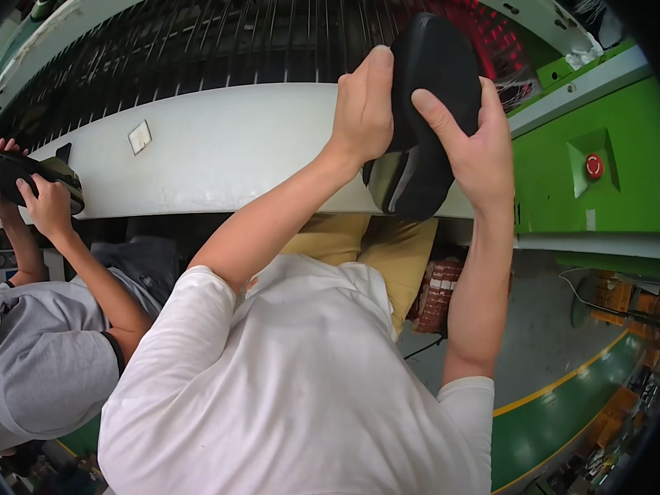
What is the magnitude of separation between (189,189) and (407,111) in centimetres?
35.4

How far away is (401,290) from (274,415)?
457mm

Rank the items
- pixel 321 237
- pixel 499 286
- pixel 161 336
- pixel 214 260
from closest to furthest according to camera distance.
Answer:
pixel 161 336 < pixel 499 286 < pixel 214 260 < pixel 321 237

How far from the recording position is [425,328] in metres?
0.67

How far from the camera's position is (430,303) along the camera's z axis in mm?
660

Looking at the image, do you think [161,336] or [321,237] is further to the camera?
[321,237]

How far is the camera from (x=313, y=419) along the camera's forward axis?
0.586ft

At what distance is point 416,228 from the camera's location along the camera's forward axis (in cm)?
60.9

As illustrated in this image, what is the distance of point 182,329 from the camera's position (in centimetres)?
20.8

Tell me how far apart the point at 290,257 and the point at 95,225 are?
0.72 m

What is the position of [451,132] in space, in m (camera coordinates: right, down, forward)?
(0.110, -0.102, 0.190)

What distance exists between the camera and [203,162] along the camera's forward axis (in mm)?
373

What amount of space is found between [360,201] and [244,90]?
292 millimetres

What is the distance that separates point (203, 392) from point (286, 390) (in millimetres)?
75

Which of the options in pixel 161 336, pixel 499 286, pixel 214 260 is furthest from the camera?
pixel 214 260

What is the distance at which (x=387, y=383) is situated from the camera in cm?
26.0

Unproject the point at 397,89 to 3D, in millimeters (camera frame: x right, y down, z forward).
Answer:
(63, -141, 189)

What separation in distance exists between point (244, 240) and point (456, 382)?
34.4cm

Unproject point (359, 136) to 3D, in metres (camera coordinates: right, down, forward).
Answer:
(0.030, -0.107, 0.227)

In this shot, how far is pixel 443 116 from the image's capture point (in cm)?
18.6

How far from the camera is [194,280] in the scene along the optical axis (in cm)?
26.6

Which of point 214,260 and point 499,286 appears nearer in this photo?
point 499,286
